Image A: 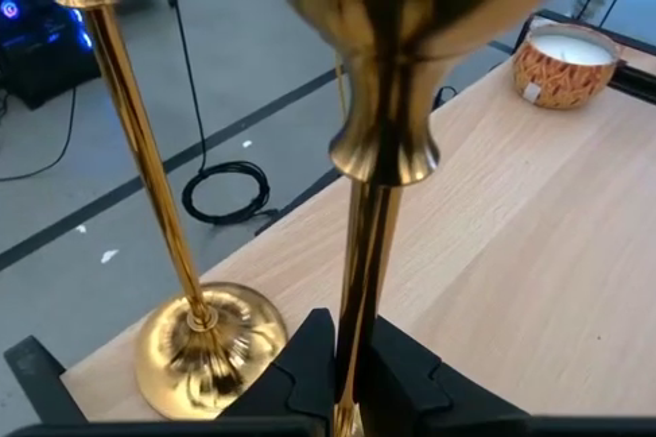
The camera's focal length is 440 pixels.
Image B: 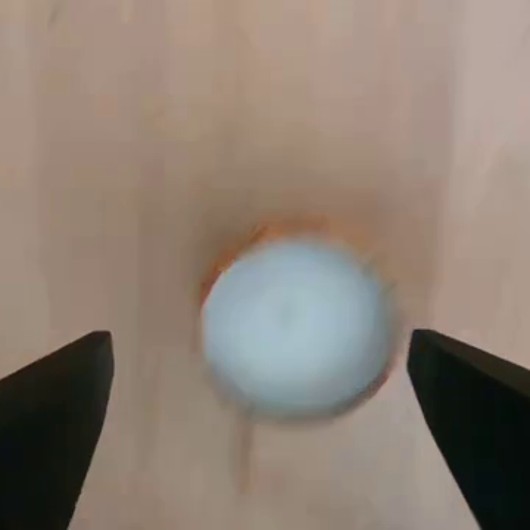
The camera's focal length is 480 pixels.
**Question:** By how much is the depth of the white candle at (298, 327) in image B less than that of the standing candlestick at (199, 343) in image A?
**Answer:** 1.3 in

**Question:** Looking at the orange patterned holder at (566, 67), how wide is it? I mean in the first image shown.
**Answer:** 2.4 in

